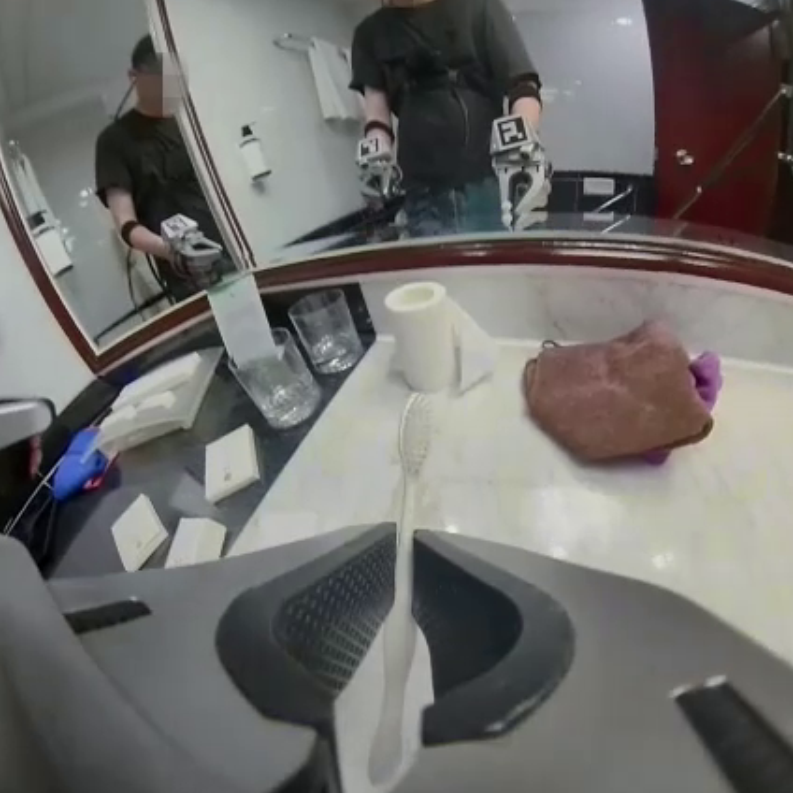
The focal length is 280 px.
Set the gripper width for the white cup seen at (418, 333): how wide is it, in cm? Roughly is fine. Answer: 6
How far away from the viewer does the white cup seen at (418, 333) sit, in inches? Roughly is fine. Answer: 11
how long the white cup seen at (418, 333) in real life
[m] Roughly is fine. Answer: 0.12
